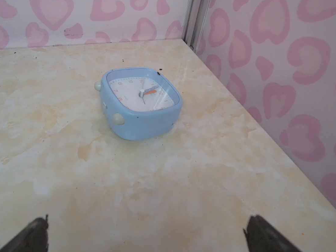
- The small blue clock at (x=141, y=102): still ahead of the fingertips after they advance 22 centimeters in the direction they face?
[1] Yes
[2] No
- 2
